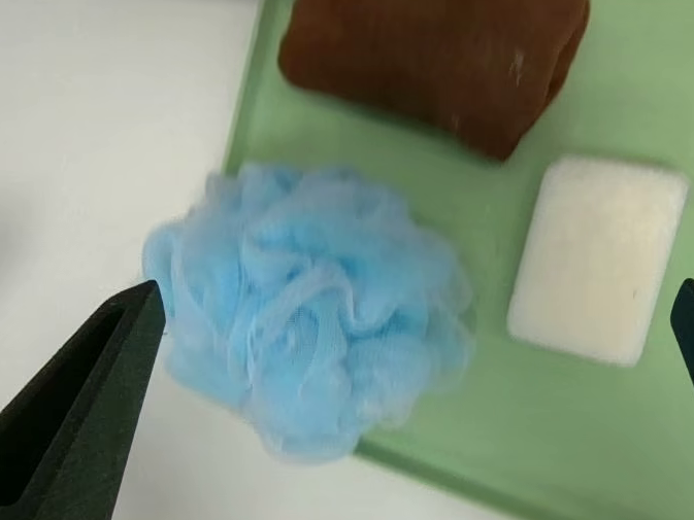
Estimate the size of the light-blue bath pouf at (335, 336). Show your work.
Physical size ≈ 12.5 cm
Edges: (205, 196), (408, 414)
Size in the image = sqrt((408 - 205)^2 + (414 - 196)^2) = 298 px
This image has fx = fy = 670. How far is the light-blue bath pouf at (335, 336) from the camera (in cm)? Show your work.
Depth = focal length * physical size / size in the image = 670 * 12.5 / 298 = 28.1 cm
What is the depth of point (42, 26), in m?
0.45
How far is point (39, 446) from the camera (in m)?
0.09
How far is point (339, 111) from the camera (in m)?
0.36
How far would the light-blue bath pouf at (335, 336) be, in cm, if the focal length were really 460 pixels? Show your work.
Depth = focal length * physical size / size in the image = 460 * 12.5 / 298 = 19.3 cm
